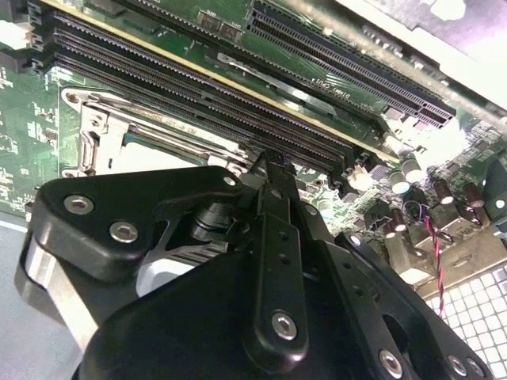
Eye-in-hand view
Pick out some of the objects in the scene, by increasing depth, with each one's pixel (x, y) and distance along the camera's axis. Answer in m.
black RAM slot: [266, 21]; 0.103 m
black RAM slot: [127, 62]; 0.126 m
black RAM slot: [135, 89]; 0.135 m
cylindrical capacitor: [413, 172]; 0.149 m
perforated metal panel: [476, 309]; 0.154 m
cylindrical capacitor: [398, 181]; 0.155 m
red and black wire: [428, 224]; 0.155 m
green computer motherboard: [40, 131]; 0.157 m
cylindrical capacitor: [472, 195]; 0.157 m
cylindrical capacitor: [440, 187]; 0.159 m
cylindrical capacitor: [398, 222]; 0.173 m
cylindrical capacitor: [325, 206]; 0.176 m
cylindrical capacitor: [389, 230]; 0.177 m

